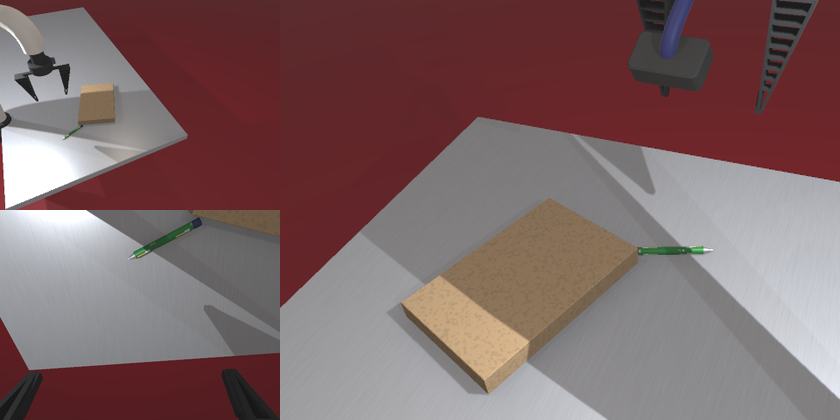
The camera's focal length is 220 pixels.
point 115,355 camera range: 405 mm
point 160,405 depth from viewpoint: 1533 mm
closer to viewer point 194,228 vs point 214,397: point 194,228
